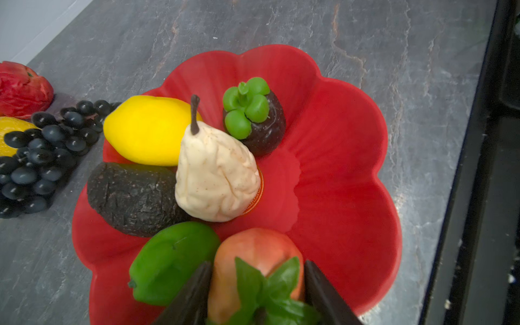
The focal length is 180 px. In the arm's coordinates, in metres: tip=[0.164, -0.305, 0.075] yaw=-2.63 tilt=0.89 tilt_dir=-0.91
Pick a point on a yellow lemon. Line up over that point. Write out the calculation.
Yellow lemon: at (143, 129)
Going straight down, the gripper lands at: (258, 267)
Gap right in the image: about -0.095 m
Gap up in the image: about 0.092 m
Image right, in the arm's axes = (cos(yaw), sin(yaw)) = (cos(-2.63), sin(-2.63)) = (-0.872, -0.490)
Image up, in the arm's axes = (-sin(yaw), cos(yaw)) = (0.490, -0.872)
Move = gap right * image right + gap up * image up = -0.095 * (-0.872, -0.490) + 0.092 * (0.490, -0.872) = (0.128, -0.034) m
New position = tip + move = (0.164, -0.305) + (0.128, -0.034) = (0.292, -0.339) m
Length of the move = sqrt(0.128^2 + (-0.034)^2) = 0.132 m
Lined up already (within 0.02 m)? 0.132 >= 0.02, so no
